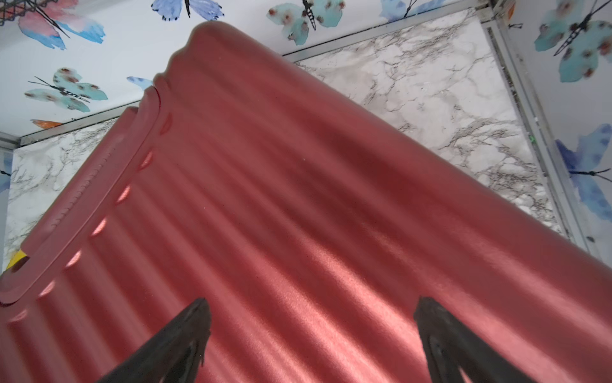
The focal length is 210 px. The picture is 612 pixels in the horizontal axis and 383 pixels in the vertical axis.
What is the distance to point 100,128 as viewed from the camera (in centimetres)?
49.5

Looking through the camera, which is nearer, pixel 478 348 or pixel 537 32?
pixel 478 348

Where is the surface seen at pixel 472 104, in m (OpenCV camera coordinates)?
(0.298, -0.143, 0.384)

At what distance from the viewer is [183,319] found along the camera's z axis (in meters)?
0.082

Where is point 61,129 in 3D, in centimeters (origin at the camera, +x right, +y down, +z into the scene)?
(-58.7, -13.6, 51.2)

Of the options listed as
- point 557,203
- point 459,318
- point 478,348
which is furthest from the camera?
point 557,203

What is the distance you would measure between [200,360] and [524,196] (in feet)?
1.567

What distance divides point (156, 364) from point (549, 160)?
54.1 centimetres

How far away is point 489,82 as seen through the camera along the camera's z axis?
1.270ft

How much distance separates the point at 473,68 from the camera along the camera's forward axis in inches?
15.58

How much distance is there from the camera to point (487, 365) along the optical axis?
62 millimetres

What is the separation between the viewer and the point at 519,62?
0.390 metres

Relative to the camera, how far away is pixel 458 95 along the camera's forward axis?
390 millimetres

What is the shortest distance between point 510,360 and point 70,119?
0.903m

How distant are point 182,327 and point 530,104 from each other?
562mm

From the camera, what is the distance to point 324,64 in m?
0.442

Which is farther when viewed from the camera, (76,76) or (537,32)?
(76,76)

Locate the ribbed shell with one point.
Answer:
(298, 199)
